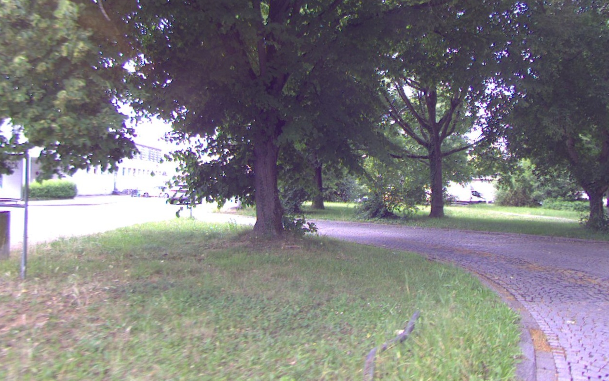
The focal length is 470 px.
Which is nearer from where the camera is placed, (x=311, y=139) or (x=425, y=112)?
(x=311, y=139)

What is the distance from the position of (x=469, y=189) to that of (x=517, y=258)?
182 ft

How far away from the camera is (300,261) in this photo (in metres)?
7.59

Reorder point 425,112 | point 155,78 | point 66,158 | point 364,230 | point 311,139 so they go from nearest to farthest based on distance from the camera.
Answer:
point 66,158 → point 155,78 → point 311,139 → point 364,230 → point 425,112

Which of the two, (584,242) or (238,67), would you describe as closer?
(238,67)

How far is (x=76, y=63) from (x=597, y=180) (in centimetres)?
1500

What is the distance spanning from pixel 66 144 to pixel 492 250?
9.34 metres

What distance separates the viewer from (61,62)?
4857 millimetres

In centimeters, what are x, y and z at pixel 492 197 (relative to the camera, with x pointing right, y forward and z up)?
(2183, 5566, -79)

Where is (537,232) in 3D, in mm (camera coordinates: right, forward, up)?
(7077, 14541, -1237)

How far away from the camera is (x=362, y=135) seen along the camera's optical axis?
9886 mm

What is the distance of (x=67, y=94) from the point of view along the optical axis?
4.65 metres

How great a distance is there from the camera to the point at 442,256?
10.1m

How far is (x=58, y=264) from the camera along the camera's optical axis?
714cm

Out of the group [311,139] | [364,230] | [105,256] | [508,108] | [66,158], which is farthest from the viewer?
[364,230]

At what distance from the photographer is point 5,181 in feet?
20.6

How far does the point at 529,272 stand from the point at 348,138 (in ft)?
13.4

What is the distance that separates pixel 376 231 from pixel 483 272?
7.11m

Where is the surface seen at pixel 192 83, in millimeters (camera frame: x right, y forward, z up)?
(-2127, 8924, 1952)

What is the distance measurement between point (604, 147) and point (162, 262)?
1512 cm

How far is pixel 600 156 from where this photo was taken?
1584 cm

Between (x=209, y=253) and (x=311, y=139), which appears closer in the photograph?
(x=209, y=253)

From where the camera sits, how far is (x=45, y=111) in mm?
4719
